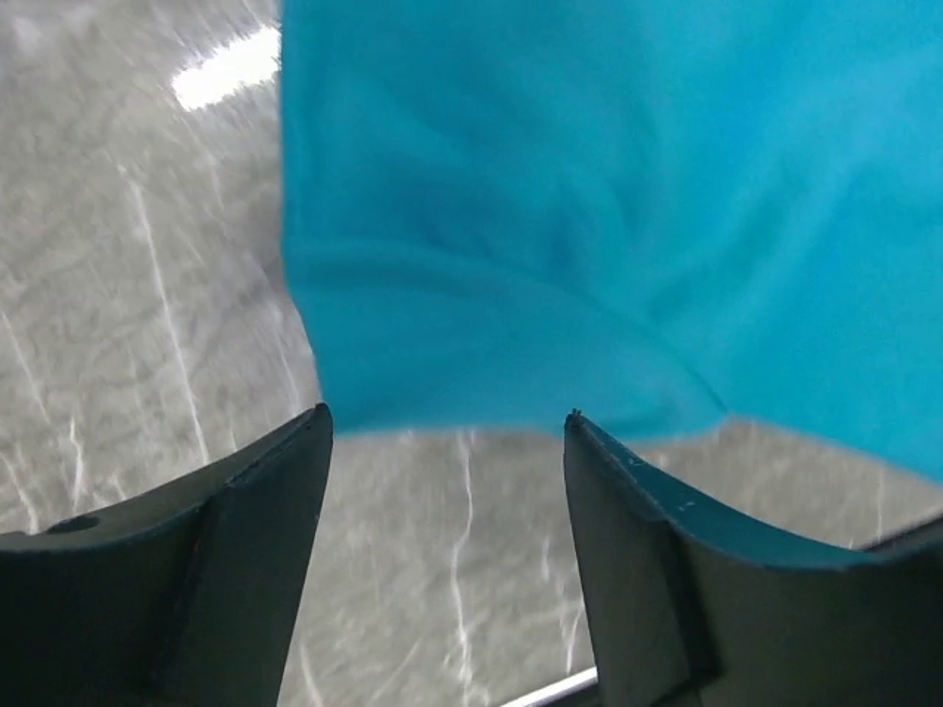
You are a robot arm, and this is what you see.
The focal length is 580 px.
**Question:** What advance is still needed to bring the fingertips level with the teal cloth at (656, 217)?
**Answer:** 0.090 meters

**Question:** Give me the side offset to the teal cloth, measured from the fingertips.
**Answer:** 0.072 meters to the right

